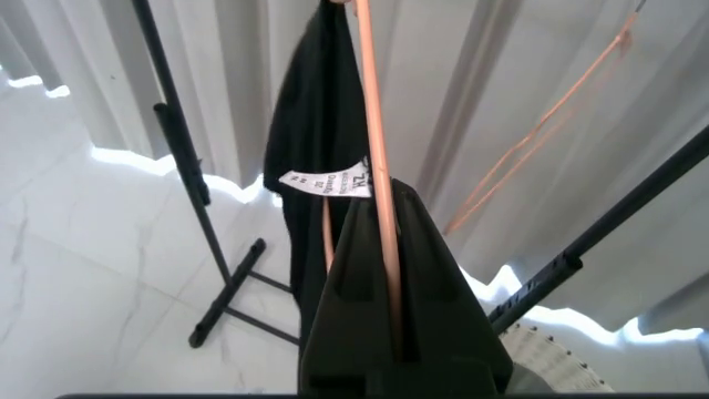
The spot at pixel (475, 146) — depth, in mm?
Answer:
926 millimeters
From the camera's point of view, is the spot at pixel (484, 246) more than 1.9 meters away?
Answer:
No
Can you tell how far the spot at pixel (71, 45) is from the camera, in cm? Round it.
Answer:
115 centimeters
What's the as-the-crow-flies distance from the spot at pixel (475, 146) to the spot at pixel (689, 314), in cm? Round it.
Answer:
86 centimeters
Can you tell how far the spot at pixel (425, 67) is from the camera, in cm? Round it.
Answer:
83 centimeters
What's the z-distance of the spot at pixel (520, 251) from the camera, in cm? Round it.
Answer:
109 centimeters
